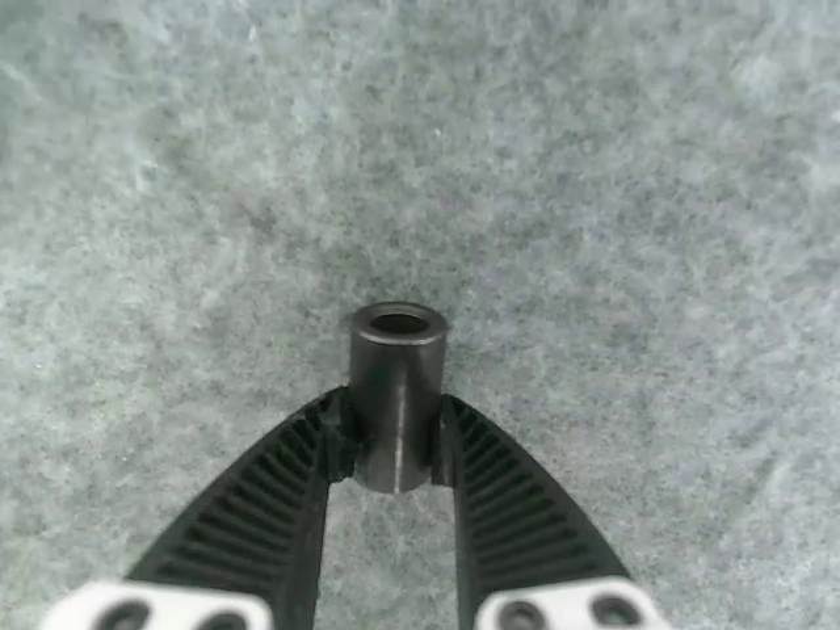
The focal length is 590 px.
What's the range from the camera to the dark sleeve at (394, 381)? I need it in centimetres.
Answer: roughly 11.4 centimetres
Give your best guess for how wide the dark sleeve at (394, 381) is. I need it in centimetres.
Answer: roughly 1.8 centimetres
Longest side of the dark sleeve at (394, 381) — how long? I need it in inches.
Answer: roughly 1.6 inches
